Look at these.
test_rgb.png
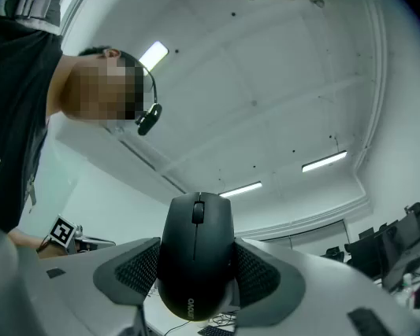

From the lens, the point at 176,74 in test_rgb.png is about 1.69 metres away.
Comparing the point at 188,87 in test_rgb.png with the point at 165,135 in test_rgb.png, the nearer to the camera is the point at 188,87 in test_rgb.png.
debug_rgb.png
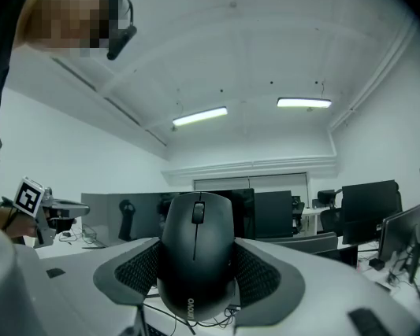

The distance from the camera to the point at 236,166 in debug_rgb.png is 3.18 metres.
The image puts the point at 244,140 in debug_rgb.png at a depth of 3.43 metres.
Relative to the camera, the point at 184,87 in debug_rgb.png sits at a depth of 2.24 metres.
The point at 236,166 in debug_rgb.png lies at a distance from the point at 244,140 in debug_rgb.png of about 0.87 metres.
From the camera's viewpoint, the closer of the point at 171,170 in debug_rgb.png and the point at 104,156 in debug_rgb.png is the point at 104,156 in debug_rgb.png.
